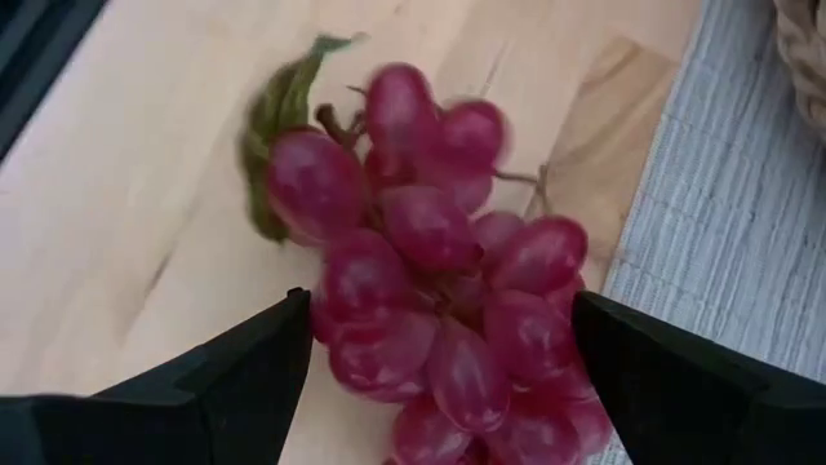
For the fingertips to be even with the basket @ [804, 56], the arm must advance 53 millimeters.
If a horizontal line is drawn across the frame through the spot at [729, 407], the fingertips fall above it.
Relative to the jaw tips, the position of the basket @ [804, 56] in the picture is higher.
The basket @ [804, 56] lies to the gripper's right.
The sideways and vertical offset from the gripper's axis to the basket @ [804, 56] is 119 millimeters to the right and 63 millimeters up.
